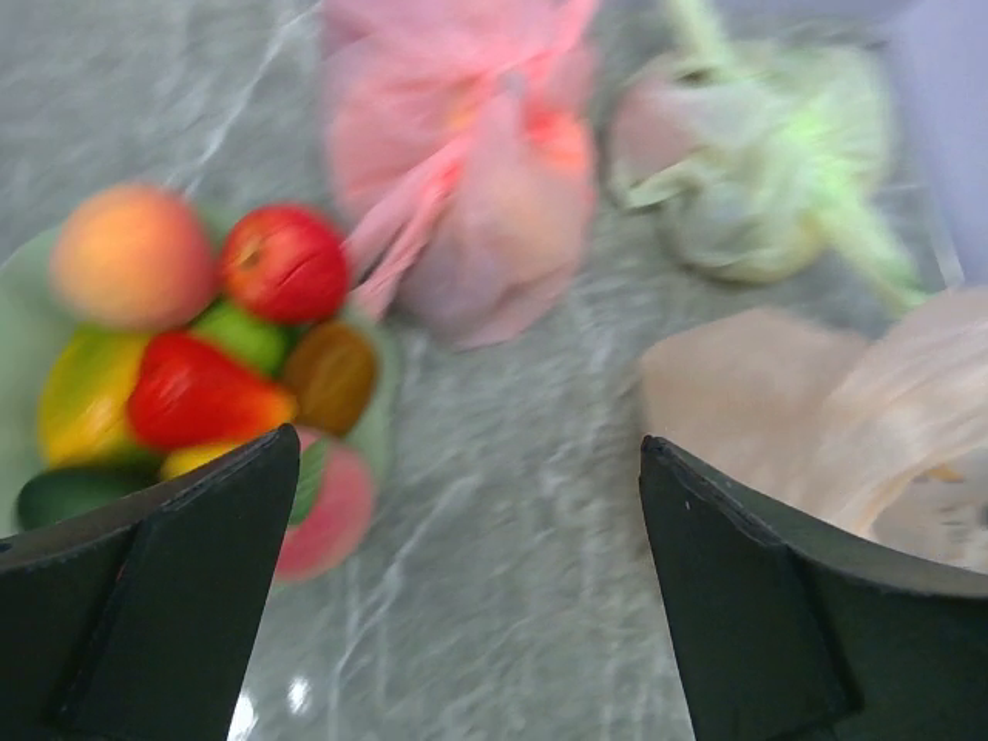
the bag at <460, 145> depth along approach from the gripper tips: 26.9 centimeters
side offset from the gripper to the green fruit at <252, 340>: left: 13.0 centimeters
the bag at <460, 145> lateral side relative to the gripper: left
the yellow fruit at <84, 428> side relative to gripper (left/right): left
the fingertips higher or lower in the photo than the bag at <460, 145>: lower
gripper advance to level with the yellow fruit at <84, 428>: 8.7 centimeters
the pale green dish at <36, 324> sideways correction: left: 23.6 centimeters
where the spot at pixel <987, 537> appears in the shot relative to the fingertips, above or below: below
